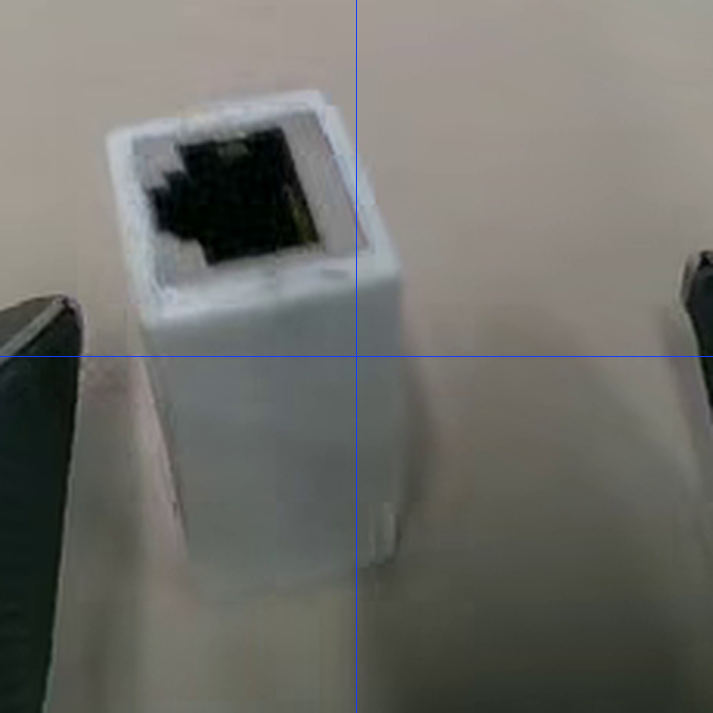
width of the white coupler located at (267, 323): 1.8 cm
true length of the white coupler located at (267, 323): 3.9 cm
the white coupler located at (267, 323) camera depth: 8.4 cm
